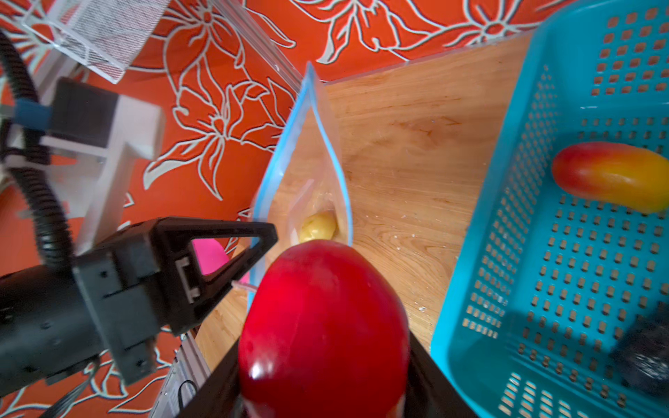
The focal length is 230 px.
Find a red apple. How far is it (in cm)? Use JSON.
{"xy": [324, 341], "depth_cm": 6.2}
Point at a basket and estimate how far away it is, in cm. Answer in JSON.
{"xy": [563, 267], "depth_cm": 23.3}
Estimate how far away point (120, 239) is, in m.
0.118
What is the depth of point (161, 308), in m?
0.133
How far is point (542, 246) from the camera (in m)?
0.249
